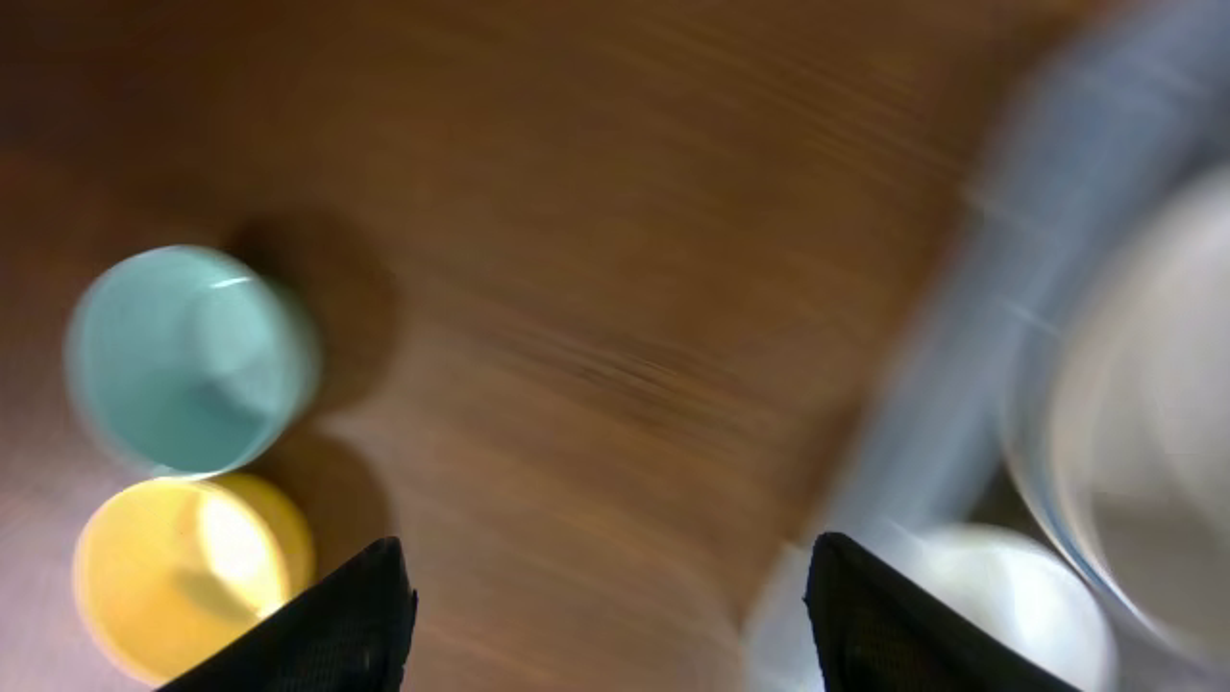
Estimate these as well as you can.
I'm curious how wide the pale green cup is.
=> 0.124 metres
Tell me the distance from the viewpoint to the pale green cup.
=> 0.367 metres
